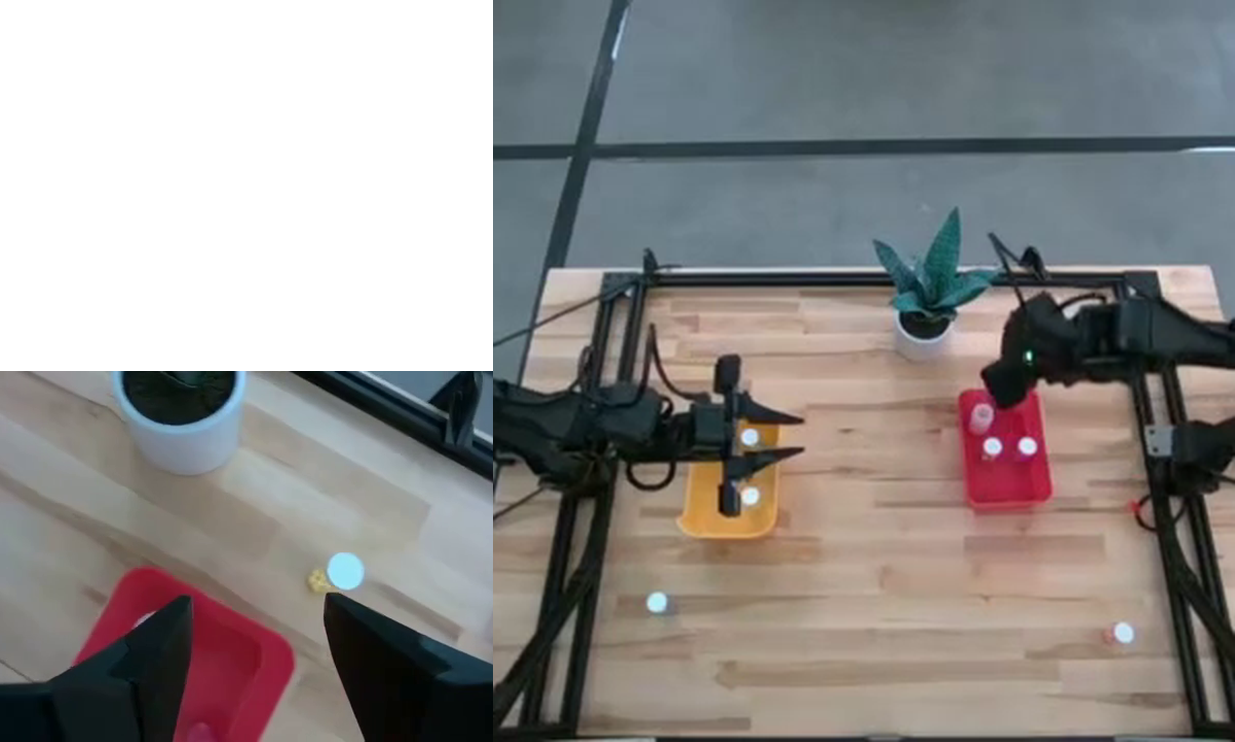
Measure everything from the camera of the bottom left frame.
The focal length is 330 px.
1. Distance, the point at (228, 725) to the white pot at (180, 411) in centimetres?
23.9 centimetres.
2. Is the point at (450, 581) nearer to the camera than the white pot at (180, 411), or the other way round?
The white pot at (180, 411).
3. Which one's further back, the point at (217, 630) or the point at (425, 687)?
The point at (217, 630).
